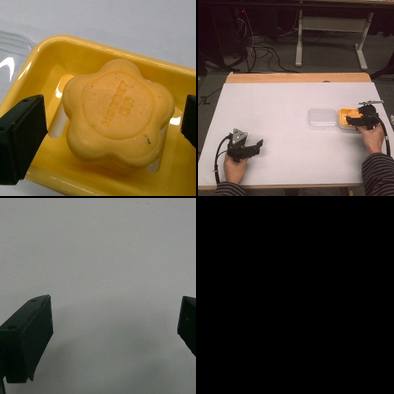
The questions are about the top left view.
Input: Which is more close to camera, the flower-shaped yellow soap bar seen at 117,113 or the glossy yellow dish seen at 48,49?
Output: The flower-shaped yellow soap bar.
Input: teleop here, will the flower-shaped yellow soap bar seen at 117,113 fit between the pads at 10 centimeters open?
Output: Yes.
